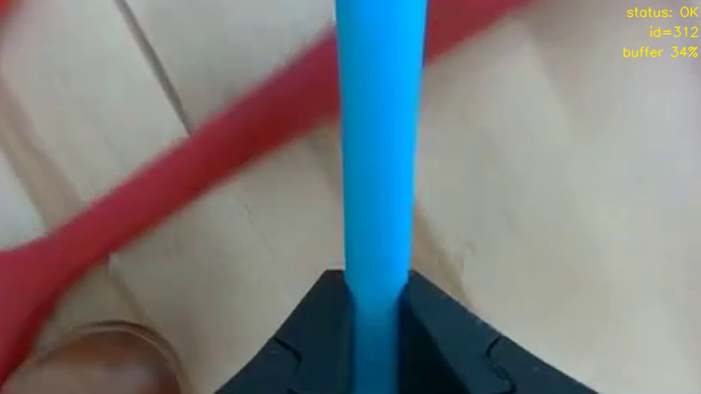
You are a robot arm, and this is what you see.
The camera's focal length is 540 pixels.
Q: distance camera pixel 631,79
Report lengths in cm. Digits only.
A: 14.1
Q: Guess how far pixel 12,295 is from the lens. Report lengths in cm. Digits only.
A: 12.8
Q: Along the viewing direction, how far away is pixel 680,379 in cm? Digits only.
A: 14.5
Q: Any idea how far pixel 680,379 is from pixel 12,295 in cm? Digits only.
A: 17.5
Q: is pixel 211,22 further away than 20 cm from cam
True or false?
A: False.
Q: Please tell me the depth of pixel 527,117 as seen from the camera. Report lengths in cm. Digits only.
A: 13.9
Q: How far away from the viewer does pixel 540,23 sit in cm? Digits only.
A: 13.8
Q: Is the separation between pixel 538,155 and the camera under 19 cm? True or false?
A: True.
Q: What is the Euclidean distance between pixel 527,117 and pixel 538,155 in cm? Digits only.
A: 1.0
